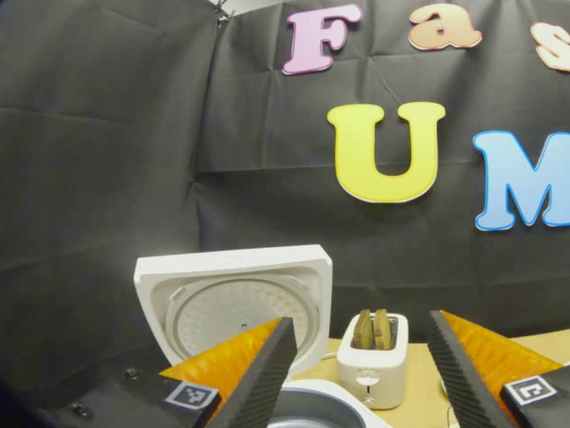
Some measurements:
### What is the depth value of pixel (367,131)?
841 mm.

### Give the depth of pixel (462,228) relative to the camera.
727 mm.

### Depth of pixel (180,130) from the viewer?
998 mm.

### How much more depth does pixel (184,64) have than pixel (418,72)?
212 mm.

